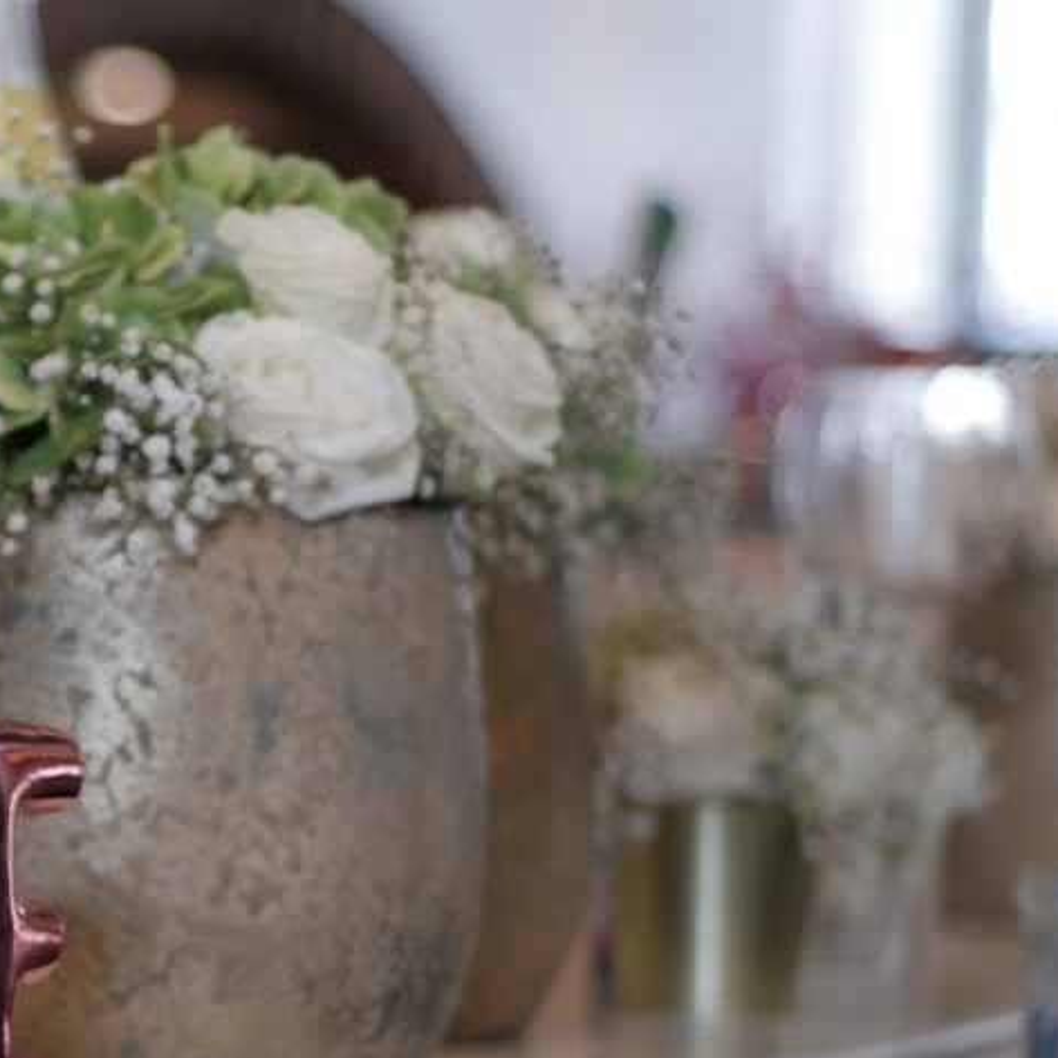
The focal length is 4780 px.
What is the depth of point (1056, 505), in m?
2.32
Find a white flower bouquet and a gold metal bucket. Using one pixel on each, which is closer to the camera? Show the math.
White flower bouquet: at (229, 359), depth ≈ 132.2 cm
Gold metal bucket: at (709, 908), depth ≈ 183.4 cm
Depths: 132.2 < 183.4
Answer: white flower bouquet
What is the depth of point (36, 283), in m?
1.33
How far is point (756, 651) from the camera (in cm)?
185.9
